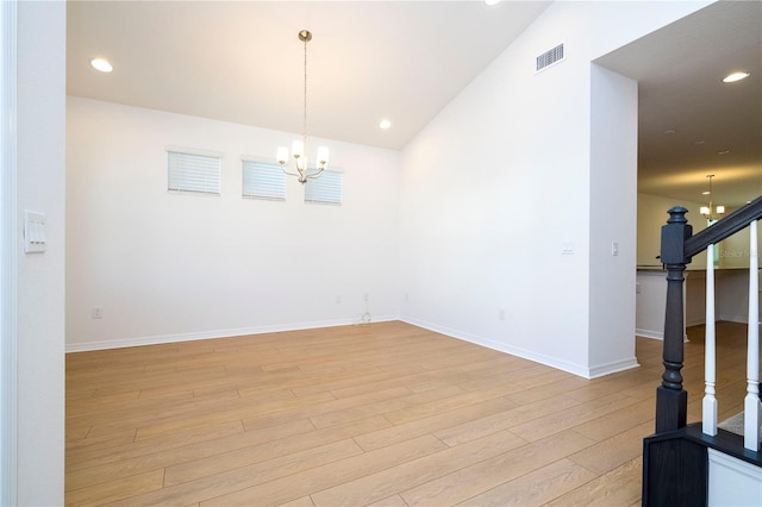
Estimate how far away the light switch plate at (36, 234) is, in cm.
95.3
